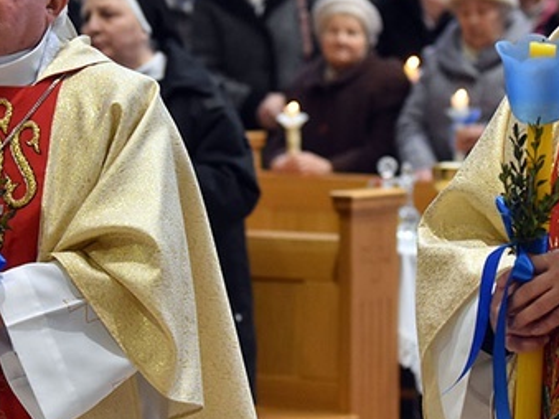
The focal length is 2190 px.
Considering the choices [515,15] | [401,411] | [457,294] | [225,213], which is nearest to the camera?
[457,294]

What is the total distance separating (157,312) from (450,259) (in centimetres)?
55

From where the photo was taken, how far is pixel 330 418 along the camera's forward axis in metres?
6.31

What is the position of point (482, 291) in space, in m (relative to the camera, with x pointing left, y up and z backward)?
(-0.34, -0.14, -3.67)

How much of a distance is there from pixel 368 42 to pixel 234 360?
4.62m

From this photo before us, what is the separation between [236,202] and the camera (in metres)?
5.46

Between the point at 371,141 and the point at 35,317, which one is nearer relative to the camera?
the point at 35,317

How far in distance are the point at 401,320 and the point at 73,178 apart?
281 cm

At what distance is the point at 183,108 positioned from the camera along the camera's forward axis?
5586 millimetres

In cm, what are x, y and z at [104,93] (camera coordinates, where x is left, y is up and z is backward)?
(33, 22, -413)

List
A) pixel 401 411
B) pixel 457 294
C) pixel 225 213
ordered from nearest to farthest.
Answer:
pixel 457 294 < pixel 225 213 < pixel 401 411

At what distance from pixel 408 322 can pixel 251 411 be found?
2.51 meters

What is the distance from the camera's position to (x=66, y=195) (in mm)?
4047

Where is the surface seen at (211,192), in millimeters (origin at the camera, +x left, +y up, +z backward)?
(167, 43, -5409)

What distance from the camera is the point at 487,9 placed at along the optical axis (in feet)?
27.9

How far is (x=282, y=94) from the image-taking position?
30.2ft

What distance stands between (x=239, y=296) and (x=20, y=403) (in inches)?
68.8

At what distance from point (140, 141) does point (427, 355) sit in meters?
0.67

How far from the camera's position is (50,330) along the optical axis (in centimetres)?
392

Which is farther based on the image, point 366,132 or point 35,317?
point 366,132

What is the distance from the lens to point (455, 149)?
738 cm

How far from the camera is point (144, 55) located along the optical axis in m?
5.69

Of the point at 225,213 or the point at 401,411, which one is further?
the point at 401,411
